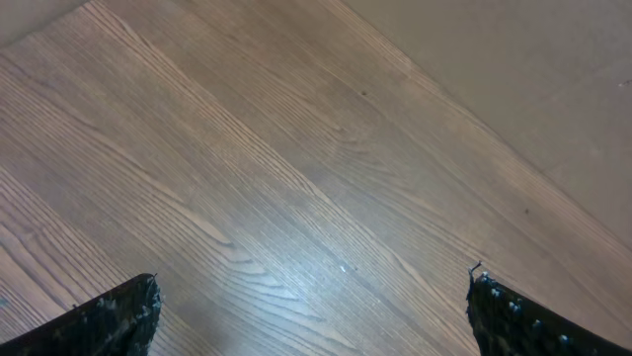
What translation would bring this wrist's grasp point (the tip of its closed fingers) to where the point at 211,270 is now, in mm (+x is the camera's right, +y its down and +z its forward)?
(-154, 101, 375)

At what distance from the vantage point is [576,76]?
540mm

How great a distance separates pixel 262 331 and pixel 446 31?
0.626m

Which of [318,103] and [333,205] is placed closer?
[333,205]

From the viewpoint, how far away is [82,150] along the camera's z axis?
470 mm

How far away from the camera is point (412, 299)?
1.778ft

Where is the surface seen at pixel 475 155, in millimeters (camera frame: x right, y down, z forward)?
(332, -49, 672)

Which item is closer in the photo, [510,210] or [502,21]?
[502,21]

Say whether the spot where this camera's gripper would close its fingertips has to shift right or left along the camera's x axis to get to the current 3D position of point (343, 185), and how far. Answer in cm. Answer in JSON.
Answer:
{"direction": "right", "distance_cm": 4.6}

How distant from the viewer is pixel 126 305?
0.080 metres

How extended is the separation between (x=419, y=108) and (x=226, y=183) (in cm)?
41.8

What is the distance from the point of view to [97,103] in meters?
0.495

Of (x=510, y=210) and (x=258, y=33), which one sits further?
(x=510, y=210)

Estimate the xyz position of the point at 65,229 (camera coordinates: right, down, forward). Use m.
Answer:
(-0.346, 0.070, 0.436)

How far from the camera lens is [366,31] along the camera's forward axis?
69.1 centimetres

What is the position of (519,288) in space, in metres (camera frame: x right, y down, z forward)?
(0.386, 0.208, 0.607)

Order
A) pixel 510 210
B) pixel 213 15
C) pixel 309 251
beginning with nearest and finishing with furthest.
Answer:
1. pixel 309 251
2. pixel 213 15
3. pixel 510 210

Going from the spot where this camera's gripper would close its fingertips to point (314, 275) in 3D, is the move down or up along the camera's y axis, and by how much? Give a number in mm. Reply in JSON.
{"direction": "down", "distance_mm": 119}

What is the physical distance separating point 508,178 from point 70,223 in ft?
2.582

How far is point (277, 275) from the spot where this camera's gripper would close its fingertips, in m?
0.419

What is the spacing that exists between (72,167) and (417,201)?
56.2cm

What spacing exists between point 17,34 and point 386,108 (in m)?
0.627

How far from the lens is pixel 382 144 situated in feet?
2.018

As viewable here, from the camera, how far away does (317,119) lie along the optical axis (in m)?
0.593

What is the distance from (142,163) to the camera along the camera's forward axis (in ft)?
1.599

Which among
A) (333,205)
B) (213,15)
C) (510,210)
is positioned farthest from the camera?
(510,210)

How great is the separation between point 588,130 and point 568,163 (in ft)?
0.304
